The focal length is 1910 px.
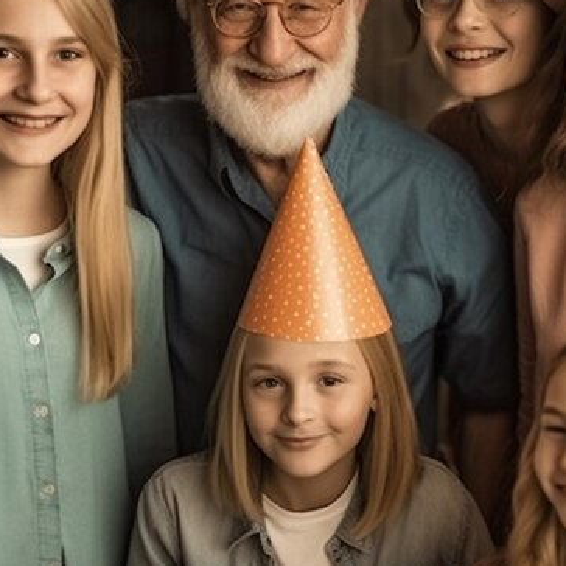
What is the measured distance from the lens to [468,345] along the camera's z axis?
2380 mm

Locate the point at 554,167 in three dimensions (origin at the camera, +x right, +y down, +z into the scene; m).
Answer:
(0.32, -0.14, 2.27)

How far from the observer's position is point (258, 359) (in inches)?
82.4

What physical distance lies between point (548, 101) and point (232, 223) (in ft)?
1.35

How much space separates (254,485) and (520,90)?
0.66m

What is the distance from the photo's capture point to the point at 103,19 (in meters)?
2.17

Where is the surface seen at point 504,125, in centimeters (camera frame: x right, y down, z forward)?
(29, -21, 249)

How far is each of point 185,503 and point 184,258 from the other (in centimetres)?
34

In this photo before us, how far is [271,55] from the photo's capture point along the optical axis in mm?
2292

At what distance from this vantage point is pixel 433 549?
2129mm

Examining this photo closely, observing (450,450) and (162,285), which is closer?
(162,285)

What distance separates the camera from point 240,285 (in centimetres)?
235

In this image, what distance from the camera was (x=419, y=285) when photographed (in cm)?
236

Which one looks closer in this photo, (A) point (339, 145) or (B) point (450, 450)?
(A) point (339, 145)

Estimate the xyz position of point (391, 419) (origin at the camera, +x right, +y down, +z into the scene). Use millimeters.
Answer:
(121, 152, 2143)

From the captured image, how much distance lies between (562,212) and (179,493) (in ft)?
1.82

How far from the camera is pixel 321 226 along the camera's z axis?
206cm

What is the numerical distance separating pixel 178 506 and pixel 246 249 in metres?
0.36

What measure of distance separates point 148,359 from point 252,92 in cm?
35

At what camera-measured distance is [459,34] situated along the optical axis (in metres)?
2.42
